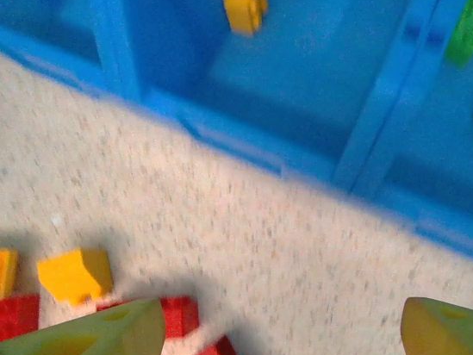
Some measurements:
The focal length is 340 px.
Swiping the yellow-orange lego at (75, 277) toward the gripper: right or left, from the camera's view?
right
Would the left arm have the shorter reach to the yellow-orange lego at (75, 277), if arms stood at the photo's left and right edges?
yes
